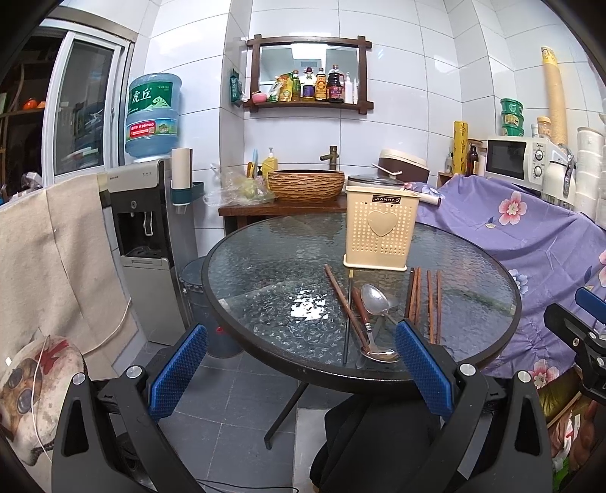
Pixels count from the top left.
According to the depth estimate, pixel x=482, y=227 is 77 cm from the camera.
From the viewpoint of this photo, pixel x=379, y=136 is 127 cm away.
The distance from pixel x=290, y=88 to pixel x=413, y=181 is 88 cm.
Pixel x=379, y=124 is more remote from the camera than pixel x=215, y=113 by 35 cm.
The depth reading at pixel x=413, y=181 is 114 cm.
